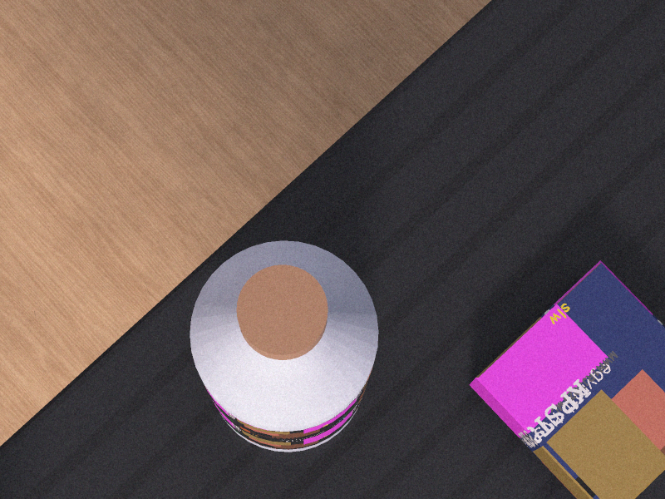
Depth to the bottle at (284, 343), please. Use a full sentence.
The picture puts the bottle at (284, 343) at a depth of 0.511 m.
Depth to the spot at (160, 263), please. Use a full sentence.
The picture puts the spot at (160, 263) at a depth of 1.631 m.
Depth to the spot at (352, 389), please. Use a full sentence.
The picture puts the spot at (352, 389) at a depth of 0.557 m.
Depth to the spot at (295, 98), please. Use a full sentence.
The picture puts the spot at (295, 98) at a depth of 1.669 m.
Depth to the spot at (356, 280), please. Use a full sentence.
The picture puts the spot at (356, 280) at a depth of 0.565 m.
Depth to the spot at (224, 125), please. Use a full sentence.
The picture puts the spot at (224, 125) at a depth of 1.662 m.
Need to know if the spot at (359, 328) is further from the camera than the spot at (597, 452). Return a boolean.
false
